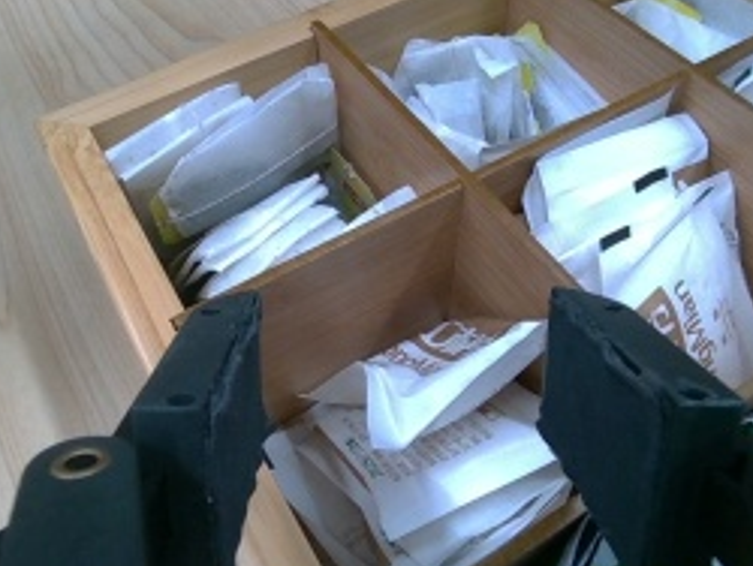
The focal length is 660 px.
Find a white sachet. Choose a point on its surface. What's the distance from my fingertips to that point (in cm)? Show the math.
Where the fingertips would meet: at (399, 330), depth ≈ 11.2 cm
White sachet: at (254, 152), depth ≈ 17.8 cm
Ahead = object depth - fingertip depth = 17.8 - 11.2 = 6.6 cm
Right of the fingertips ≈ -3.4 cm
Down from the fingertips ≈ -4.5 cm
Straight-line distance = √(ahead² + right² + down²) = √(6.6² + (-3.4)² + (-4.5)²) = 8.7 cm
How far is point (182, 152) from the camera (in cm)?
16.8
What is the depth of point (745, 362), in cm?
16.6
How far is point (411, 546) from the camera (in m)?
0.13
